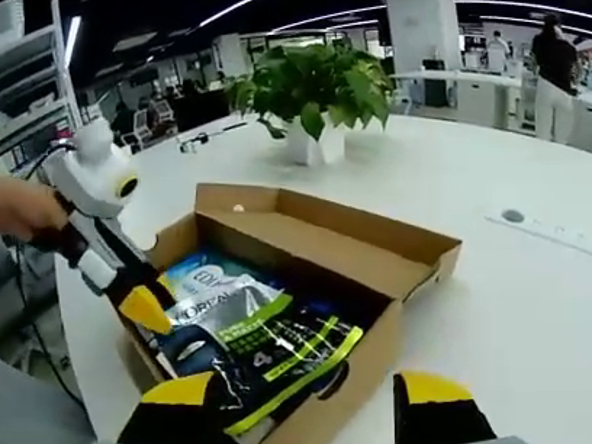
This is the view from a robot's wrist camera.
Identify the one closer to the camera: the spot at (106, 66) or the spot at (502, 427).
spot at (502, 427)
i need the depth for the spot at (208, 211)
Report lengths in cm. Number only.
40.7
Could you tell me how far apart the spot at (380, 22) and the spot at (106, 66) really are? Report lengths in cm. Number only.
558.6
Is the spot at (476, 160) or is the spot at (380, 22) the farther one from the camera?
spot at (380, 22)
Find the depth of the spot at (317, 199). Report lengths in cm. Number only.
44.2
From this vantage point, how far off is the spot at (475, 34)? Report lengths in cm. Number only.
464.6
